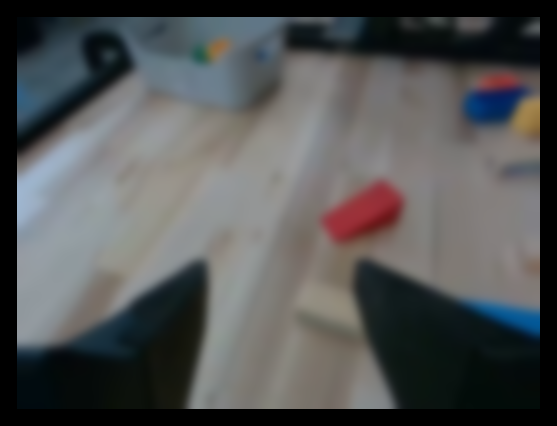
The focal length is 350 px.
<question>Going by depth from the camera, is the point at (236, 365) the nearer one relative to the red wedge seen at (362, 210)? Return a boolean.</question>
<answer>True</answer>
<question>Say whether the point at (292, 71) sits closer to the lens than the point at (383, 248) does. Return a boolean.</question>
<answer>False</answer>
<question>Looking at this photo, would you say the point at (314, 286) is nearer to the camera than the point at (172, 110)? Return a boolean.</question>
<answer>True</answer>
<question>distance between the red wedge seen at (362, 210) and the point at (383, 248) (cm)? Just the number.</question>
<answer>3.5</answer>
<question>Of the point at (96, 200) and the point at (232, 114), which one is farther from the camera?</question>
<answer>point at (232, 114)</answer>
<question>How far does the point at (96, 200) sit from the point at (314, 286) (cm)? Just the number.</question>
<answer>22.7</answer>
